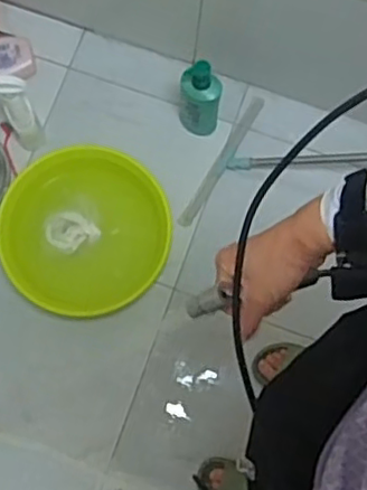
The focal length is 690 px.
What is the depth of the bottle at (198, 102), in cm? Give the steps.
Edge pixels: (201, 59), (200, 136)
Physical size ≈ 16.9 cm
Size in pixels = √((201 - 200)² + (136 - 59)²) = 77 px
Distance = focal length × physical size / size in pixels = 690 × 16.9 / 77 = 151.4 cm
